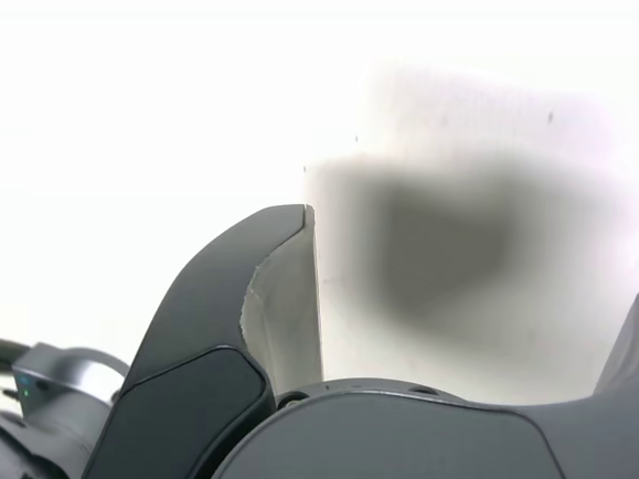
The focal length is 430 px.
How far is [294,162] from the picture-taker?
0.242 metres

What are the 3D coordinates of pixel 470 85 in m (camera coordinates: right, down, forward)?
(0.072, -0.074, 0.209)

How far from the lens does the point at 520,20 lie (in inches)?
7.65

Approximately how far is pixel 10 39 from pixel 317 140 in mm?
184

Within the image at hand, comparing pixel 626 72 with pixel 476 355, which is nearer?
pixel 626 72

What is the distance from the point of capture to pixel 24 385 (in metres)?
0.327

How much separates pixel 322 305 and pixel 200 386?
215 millimetres

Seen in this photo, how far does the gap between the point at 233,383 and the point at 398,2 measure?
192 mm

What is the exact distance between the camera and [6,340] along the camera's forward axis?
0.352 meters

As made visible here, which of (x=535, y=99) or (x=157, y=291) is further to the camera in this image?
(x=157, y=291)

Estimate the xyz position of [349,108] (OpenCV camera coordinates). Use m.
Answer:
(0.015, -0.067, 0.224)

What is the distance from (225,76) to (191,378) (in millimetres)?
194

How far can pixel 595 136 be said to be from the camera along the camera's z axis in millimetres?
209

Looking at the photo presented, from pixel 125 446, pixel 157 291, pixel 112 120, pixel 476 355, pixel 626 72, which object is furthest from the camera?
pixel 157 291

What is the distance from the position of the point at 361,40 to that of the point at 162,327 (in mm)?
178

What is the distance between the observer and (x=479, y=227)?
0.239 metres

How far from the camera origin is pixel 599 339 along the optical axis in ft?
0.839

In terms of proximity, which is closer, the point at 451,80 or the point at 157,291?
the point at 451,80

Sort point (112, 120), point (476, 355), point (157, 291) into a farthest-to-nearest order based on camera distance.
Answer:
point (157, 291)
point (476, 355)
point (112, 120)

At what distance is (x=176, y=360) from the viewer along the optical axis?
7.2 centimetres

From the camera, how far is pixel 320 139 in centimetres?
23.4

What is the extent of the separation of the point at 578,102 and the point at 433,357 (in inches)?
6.63

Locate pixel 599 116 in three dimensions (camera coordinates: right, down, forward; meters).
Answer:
(0.131, -0.058, 0.205)
